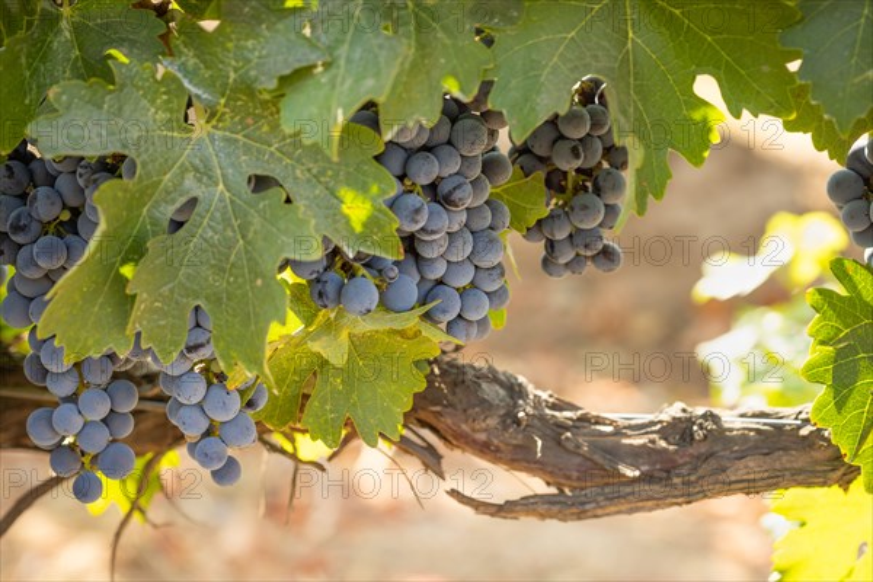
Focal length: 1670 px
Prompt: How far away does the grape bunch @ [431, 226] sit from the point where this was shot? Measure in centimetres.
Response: about 65.5 centimeters

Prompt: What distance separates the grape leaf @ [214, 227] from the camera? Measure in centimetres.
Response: about 61.7 centimeters

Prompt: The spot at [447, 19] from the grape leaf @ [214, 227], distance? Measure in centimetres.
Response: about 11.5 centimeters

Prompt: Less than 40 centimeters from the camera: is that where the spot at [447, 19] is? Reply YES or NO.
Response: NO

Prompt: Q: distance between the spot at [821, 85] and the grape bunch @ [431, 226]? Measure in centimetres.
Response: about 15.8 centimeters

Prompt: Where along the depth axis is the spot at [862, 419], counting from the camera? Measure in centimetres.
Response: about 69.6 centimeters

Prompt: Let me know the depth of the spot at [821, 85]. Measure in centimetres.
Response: about 62.1 centimeters

